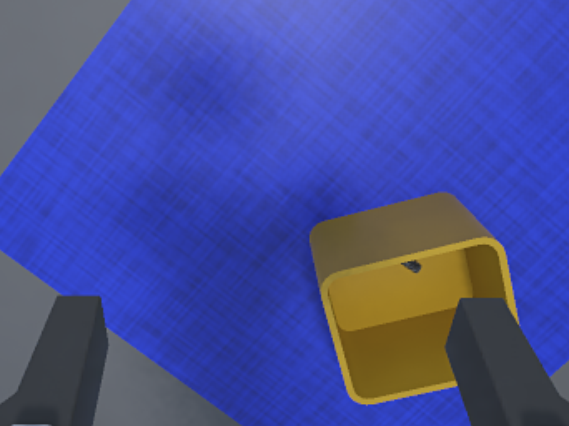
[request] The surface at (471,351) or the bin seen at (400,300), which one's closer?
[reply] surface at (471,351)
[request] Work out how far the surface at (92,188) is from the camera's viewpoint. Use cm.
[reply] 43.0
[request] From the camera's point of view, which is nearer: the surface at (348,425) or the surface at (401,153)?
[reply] surface at (401,153)
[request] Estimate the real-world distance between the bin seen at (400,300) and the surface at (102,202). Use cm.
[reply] 22.3
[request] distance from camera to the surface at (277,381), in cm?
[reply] 48.8
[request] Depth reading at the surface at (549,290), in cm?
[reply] 47.0
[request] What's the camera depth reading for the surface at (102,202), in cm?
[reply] 43.3
